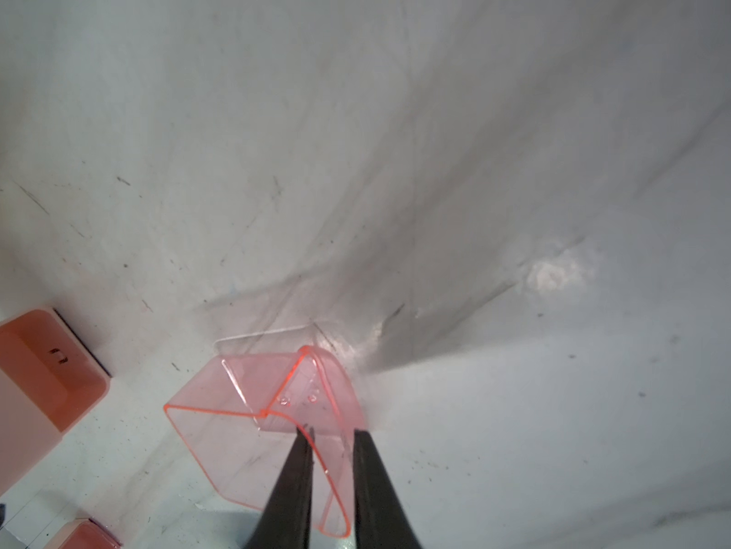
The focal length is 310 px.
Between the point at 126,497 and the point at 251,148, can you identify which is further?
the point at 126,497

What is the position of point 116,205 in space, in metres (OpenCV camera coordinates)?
(-0.090, -0.023, 0.102)

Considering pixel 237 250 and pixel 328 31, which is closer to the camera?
pixel 328 31

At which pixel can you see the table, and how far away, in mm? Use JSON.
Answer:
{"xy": [476, 189], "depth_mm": 77}

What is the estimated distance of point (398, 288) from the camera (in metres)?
0.093

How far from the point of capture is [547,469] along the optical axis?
0.111 meters

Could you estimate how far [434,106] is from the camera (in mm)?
71

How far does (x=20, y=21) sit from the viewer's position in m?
0.080

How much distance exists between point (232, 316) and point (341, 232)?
2.23 inches

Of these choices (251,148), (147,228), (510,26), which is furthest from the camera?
(147,228)

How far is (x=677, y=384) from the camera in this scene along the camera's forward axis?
0.287 ft

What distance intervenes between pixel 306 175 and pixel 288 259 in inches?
1.03

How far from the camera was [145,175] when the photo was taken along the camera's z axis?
94 mm

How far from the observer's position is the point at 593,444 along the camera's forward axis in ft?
0.334

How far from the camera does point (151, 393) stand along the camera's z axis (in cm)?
15.2

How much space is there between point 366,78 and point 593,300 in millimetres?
75

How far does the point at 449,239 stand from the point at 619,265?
3.8cm

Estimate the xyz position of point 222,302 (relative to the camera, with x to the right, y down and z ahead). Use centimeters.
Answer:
(-5.4, 1.0, 11.1)
